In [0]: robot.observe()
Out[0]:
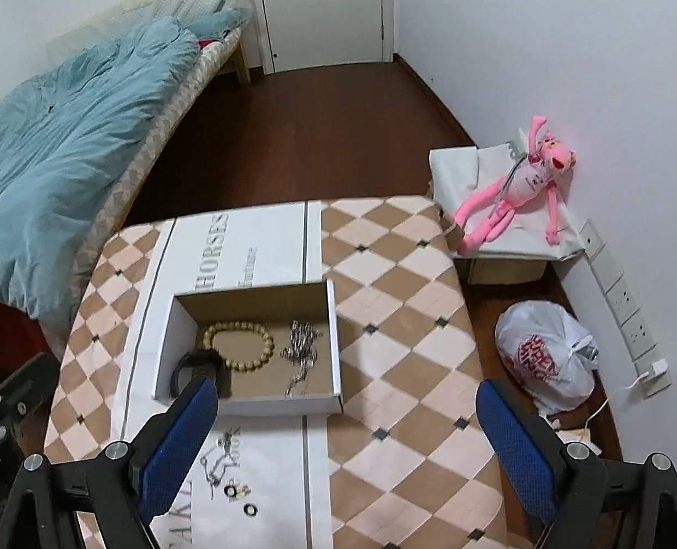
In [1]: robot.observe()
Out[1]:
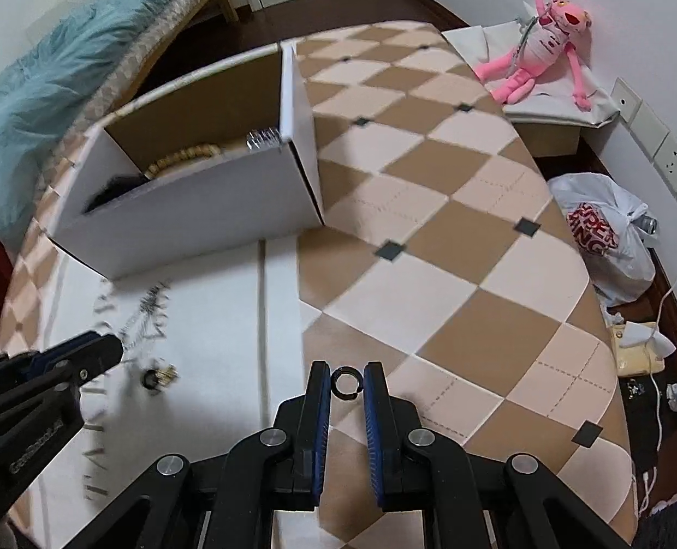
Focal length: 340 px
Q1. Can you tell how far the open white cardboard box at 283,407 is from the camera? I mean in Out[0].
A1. 28.9 cm

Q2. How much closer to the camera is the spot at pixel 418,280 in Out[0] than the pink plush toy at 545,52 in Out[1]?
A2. 11.5 cm

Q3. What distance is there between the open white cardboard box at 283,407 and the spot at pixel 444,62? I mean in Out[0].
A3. 162.8 cm

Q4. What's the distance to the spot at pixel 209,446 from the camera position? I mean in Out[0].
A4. 30.5 cm

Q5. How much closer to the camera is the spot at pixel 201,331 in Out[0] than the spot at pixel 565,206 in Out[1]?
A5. 14.0 cm

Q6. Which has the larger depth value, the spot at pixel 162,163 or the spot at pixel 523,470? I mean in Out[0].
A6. the spot at pixel 162,163

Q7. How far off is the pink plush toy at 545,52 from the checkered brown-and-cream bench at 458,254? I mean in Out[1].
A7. 72.7 cm

